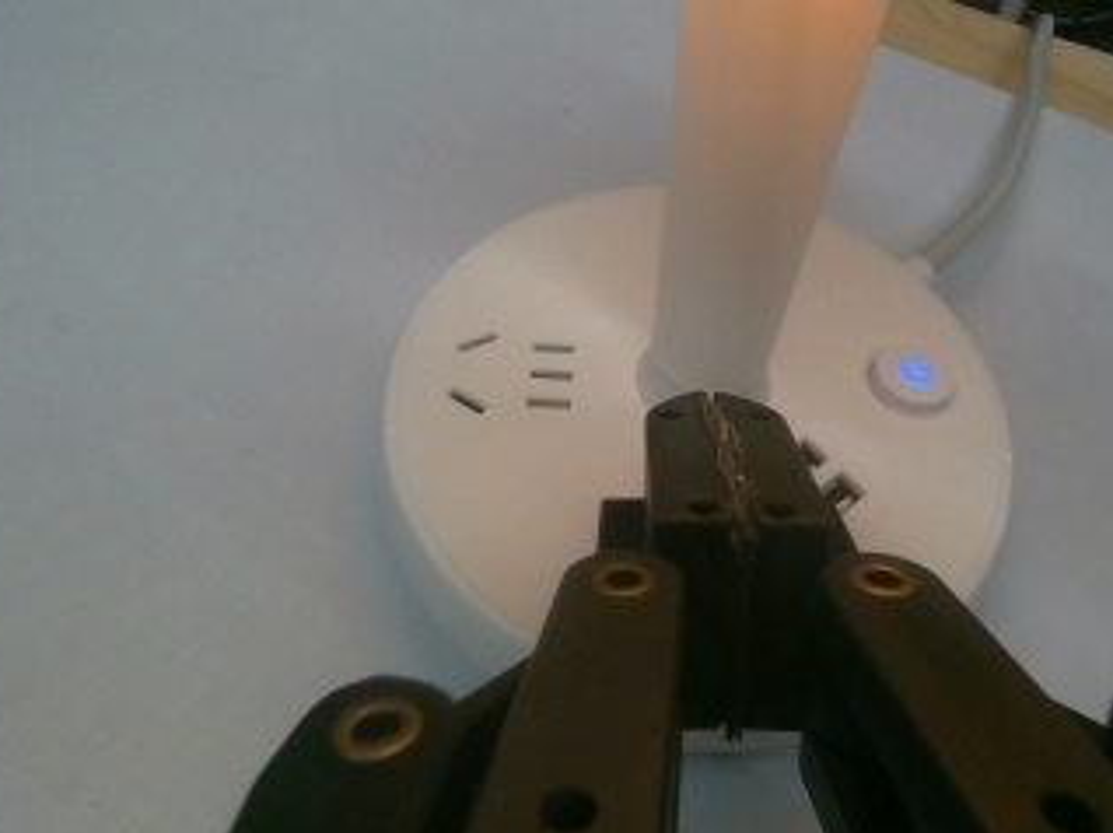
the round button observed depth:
6 in
